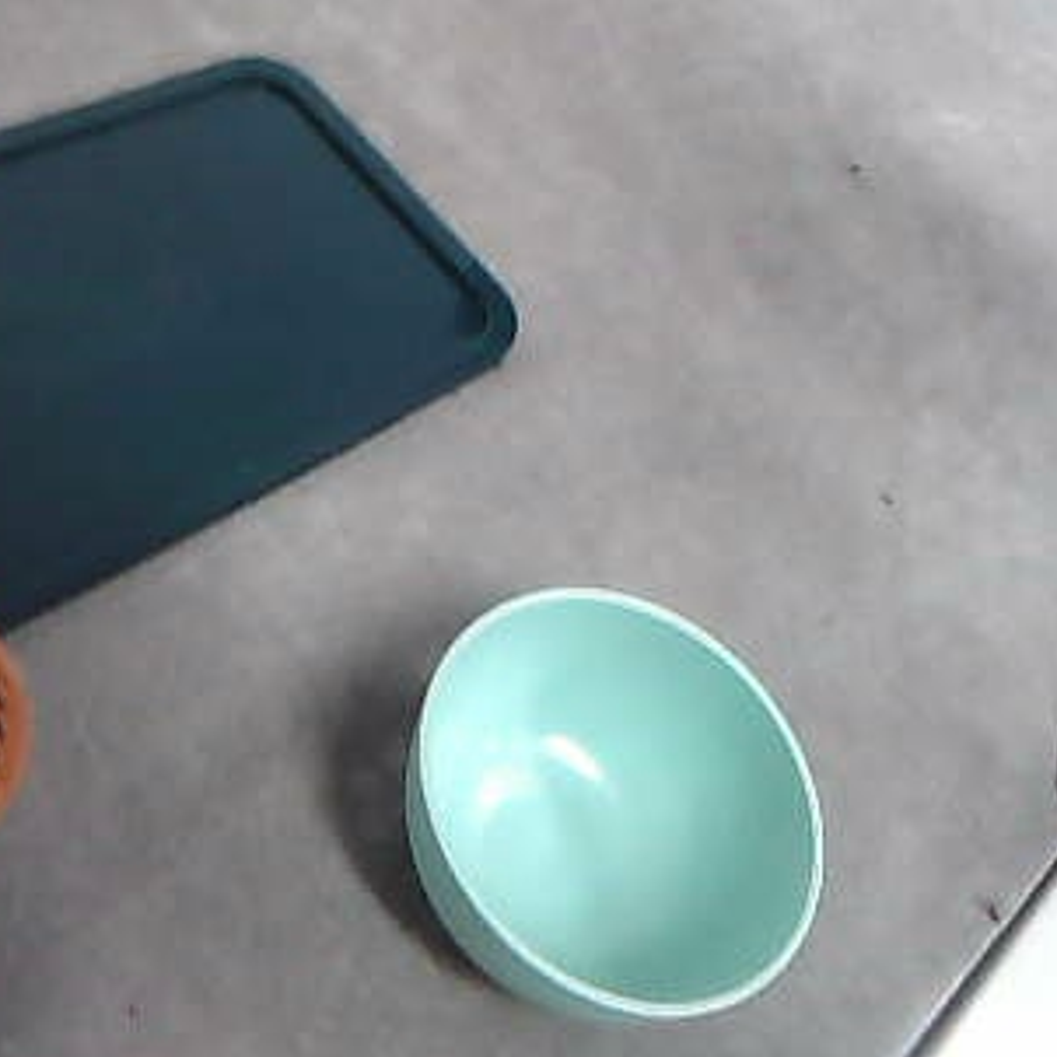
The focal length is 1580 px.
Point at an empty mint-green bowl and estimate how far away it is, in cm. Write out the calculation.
Pixel: (610, 803)
Opposite edges: (616, 593), (616, 1020)
Span in pixels = 1020 - 593 = 427 px
Physical span ≈ 12.2 cm
Depth = focal length · physical span / span in pixels = 1580 · 12.2 / 427 = 45.1 cm
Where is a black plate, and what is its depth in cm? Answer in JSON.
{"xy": [89, 316], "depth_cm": 52.0}
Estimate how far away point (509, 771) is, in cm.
47.1
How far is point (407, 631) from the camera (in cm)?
49.8
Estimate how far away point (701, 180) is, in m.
0.698
